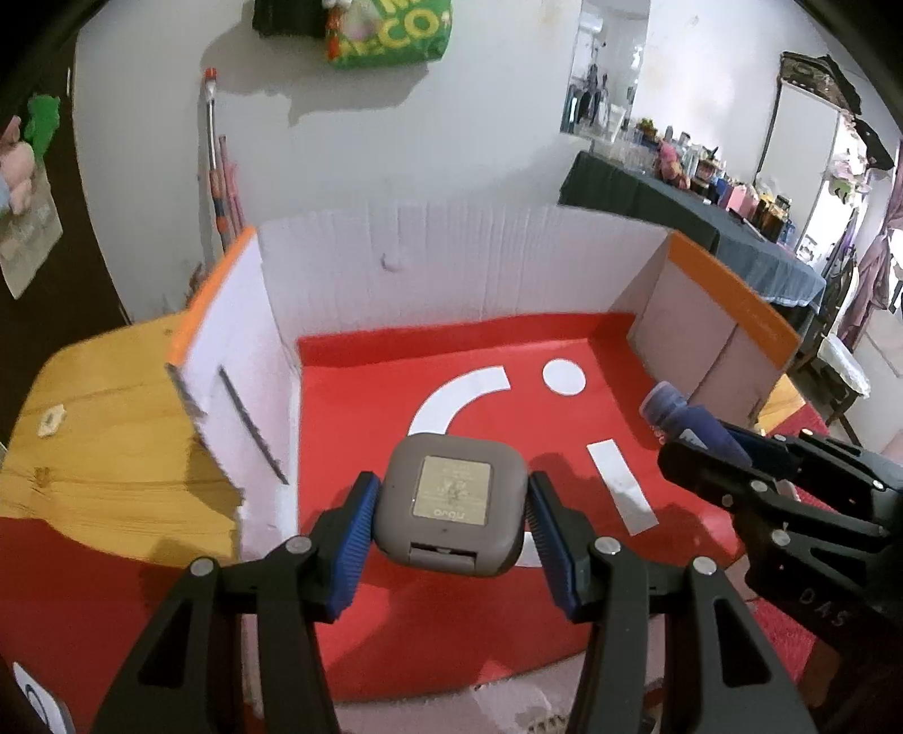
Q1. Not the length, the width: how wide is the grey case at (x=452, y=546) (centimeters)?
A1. 4.5 centimeters

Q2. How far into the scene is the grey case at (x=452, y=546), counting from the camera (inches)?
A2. 3.6 inches

